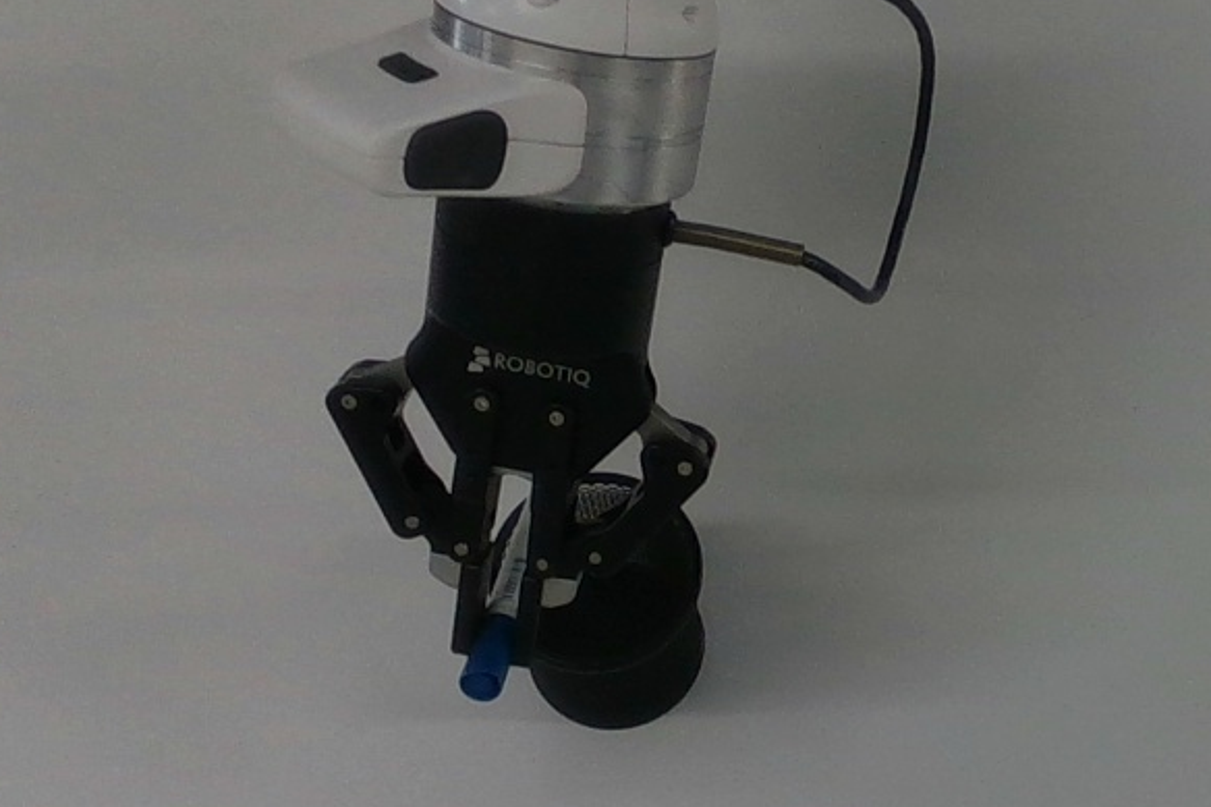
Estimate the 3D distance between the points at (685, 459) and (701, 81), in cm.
12.8
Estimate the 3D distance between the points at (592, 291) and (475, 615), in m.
0.144
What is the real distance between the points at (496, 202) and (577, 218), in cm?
2.6
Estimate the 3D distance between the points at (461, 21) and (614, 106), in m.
0.052
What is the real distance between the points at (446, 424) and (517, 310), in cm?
6.5
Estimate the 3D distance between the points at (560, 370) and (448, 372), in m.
0.038
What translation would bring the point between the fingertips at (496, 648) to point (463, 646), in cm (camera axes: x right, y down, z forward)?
-0.9, -0.2, -1.2
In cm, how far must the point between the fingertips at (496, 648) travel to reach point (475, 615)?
1.6
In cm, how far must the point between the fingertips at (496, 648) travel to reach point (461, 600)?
2.8
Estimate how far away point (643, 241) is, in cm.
58.9
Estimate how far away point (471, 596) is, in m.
0.648
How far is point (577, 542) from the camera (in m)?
0.642
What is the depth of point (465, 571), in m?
0.644
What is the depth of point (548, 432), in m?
0.614
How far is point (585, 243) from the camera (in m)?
0.574
